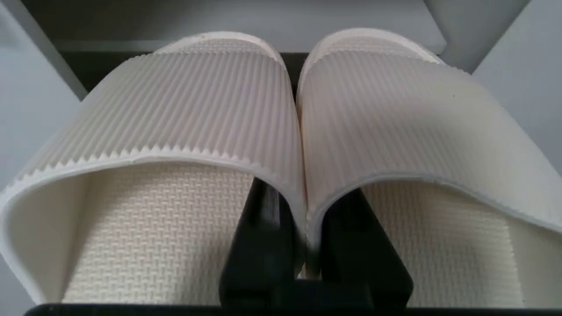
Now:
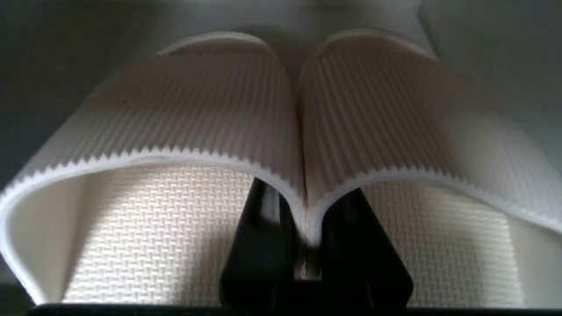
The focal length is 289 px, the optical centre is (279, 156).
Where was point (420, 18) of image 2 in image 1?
out of view
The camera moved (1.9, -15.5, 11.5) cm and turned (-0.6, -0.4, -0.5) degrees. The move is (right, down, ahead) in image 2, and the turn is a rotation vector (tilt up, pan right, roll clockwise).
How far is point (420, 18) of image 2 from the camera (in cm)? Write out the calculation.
Match in image 1: out of view, so can't triangulate
Depth ≈ 26.5 cm
